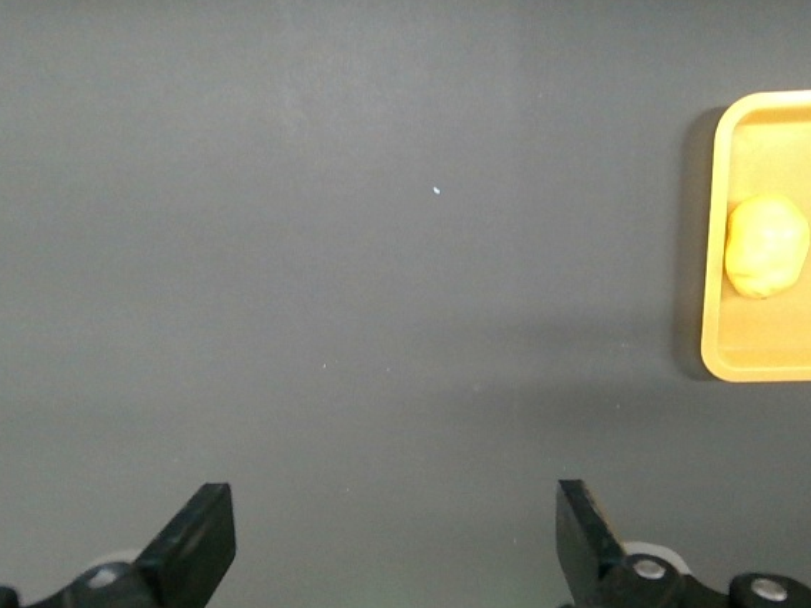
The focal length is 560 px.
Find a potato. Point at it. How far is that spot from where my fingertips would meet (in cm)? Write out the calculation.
Where the fingertips would meet: at (396, 517), depth ~ 16.4 cm
Potato: at (764, 244), depth ~ 47.4 cm
Ahead = object depth - fingertip depth = 47.4 - 16.4 = 31.0 cm
Right of the fingertips ~ 29.8 cm
Down from the fingertips ~ -11.7 cm
Distance = sqrt(ahead**2 + right**2 + down**2) = sqrt(31.0**2 + 29.8**2 + (-11.7)**2) = 44.6 cm
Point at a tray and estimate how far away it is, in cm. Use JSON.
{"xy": [771, 358], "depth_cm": 53.7}
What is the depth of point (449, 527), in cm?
61.3
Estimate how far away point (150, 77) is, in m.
0.524
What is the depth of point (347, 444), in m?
0.597
